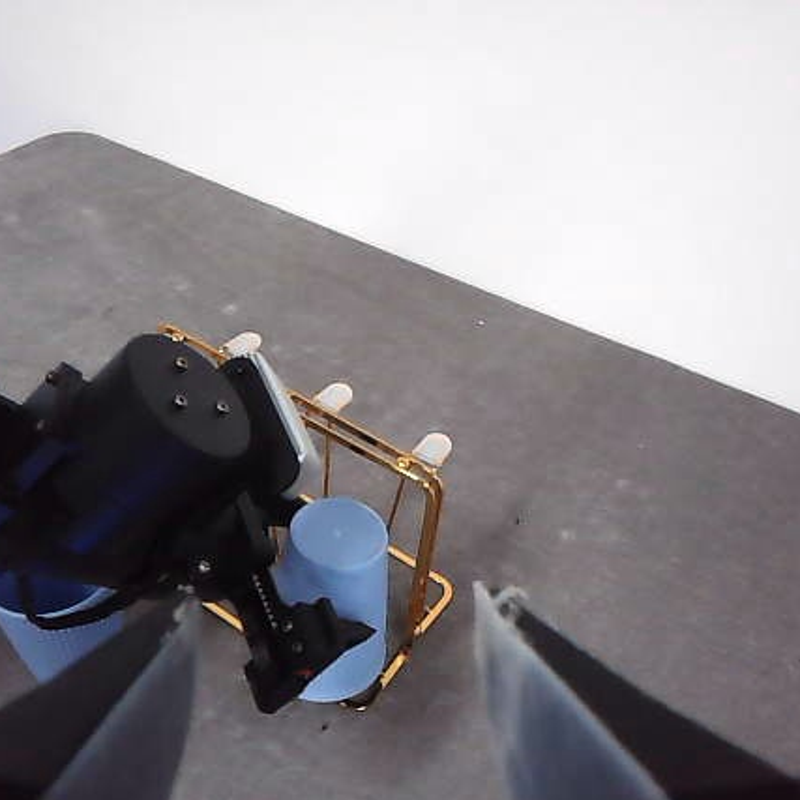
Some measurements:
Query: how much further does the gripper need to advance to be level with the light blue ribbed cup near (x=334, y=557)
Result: 30 cm.
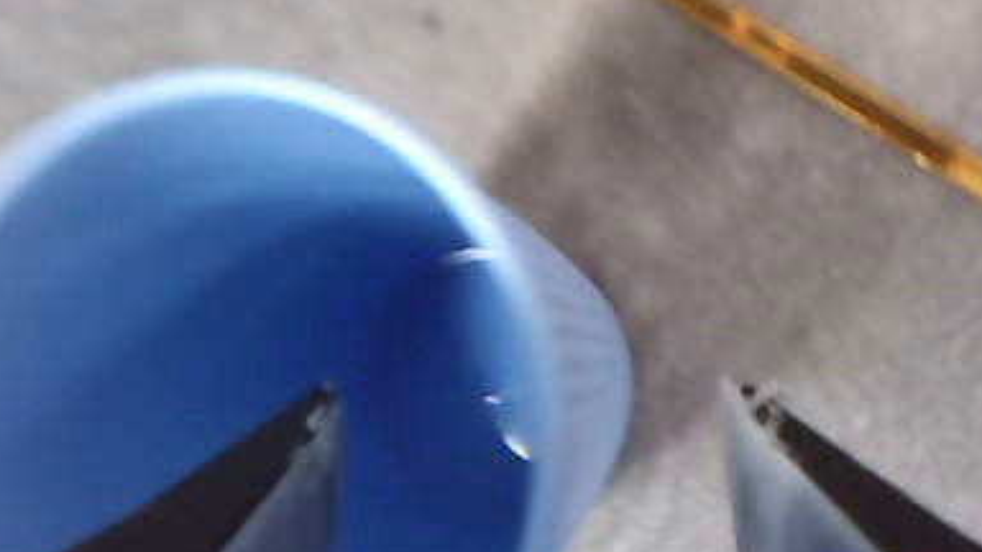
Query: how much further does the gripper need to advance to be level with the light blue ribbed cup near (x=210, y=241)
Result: 6 cm.
